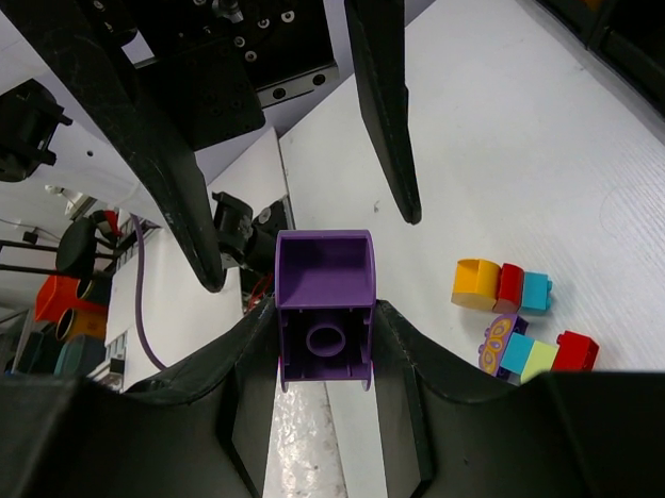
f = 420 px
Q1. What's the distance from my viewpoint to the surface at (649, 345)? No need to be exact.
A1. approx. 0.32 metres

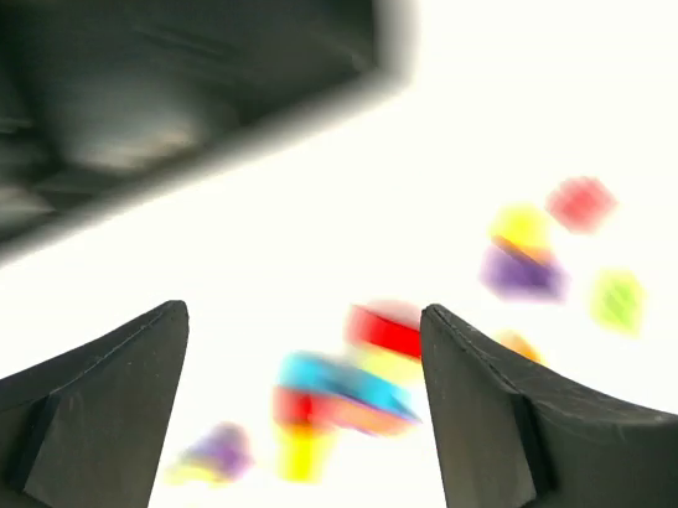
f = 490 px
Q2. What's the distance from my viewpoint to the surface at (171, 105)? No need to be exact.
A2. approx. 0.33 metres

